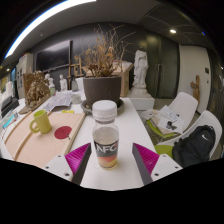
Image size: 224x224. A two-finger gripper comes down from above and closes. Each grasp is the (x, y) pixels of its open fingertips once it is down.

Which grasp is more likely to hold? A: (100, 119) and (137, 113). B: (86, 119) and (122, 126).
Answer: B

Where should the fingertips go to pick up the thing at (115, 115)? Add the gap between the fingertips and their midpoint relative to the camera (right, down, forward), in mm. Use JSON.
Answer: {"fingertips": [[87, 122], [122, 120]], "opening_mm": 63, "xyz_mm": [-13, 18, 154]}

